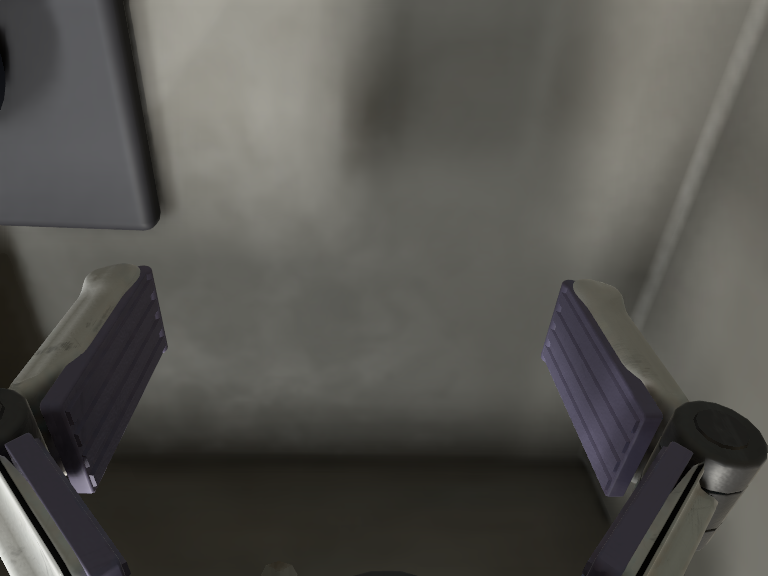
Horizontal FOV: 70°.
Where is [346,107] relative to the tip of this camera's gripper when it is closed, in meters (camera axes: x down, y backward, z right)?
(-0.073, -0.067, -0.008)

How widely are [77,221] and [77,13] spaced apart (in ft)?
0.245

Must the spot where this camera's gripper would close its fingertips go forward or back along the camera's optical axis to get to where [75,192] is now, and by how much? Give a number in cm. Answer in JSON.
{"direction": "forward", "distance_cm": 6.6}

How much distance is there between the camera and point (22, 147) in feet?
0.631

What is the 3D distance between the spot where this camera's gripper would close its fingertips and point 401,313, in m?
0.121

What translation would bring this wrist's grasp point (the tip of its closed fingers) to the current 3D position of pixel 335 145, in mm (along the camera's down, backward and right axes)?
(-61, -75, -13)

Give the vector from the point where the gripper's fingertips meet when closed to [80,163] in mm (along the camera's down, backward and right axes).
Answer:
(-51, -60, -103)

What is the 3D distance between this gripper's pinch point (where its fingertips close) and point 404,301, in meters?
0.117

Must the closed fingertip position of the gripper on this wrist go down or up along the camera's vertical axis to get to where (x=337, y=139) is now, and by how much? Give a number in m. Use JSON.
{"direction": "up", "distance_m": 0.063}

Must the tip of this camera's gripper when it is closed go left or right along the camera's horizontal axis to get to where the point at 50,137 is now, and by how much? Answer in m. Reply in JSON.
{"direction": "left", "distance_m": 0.111}

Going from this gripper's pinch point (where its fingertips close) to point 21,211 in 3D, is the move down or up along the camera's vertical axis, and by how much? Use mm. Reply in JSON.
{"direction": "up", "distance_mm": 35}

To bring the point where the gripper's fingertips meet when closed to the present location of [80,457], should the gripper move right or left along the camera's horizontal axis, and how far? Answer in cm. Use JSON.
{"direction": "left", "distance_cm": 4.8}

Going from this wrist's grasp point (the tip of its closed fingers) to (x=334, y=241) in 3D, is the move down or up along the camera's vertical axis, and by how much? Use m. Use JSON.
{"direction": "up", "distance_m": 0.026}

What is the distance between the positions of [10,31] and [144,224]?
7.3 centimetres

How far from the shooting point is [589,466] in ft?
1.028

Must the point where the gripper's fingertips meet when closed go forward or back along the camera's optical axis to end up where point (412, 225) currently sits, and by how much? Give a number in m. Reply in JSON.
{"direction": "forward", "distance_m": 0.095}

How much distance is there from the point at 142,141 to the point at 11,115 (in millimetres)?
42

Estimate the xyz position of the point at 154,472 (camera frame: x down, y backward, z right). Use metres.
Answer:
(0.100, -0.295, -0.124)

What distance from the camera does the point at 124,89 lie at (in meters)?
0.184

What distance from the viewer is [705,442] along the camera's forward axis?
91 mm
